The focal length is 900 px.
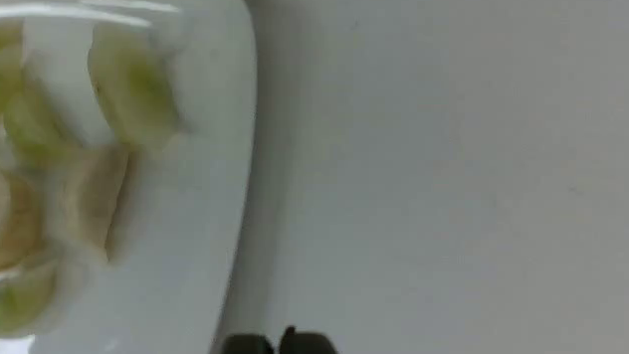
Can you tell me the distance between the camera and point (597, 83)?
0.369m

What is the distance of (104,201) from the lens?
0.384 m

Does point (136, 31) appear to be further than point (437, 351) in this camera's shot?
Yes

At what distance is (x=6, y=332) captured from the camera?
383mm

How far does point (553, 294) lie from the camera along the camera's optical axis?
13.72 inches

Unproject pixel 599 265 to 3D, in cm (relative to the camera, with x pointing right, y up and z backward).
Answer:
(10.6, -3.3, -34.8)

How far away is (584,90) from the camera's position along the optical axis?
369 mm

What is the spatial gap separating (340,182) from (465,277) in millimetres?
64

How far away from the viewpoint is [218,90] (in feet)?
1.295

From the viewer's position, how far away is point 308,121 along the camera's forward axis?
39.1 cm

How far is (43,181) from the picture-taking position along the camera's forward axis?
40.6 cm

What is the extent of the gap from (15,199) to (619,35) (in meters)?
0.261

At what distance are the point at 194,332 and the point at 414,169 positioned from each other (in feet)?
0.370

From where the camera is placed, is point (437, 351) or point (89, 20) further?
point (89, 20)

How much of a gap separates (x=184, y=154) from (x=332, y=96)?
2.74 inches

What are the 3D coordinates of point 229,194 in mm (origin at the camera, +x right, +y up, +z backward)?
(-36, -7, -379)

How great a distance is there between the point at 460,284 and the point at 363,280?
38 millimetres

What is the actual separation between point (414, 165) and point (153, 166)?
11.4 cm

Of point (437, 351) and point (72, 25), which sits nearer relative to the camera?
point (437, 351)

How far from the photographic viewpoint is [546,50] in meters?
0.378

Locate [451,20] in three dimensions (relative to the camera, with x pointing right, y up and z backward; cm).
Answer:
(5.8, 6.7, -39.1)
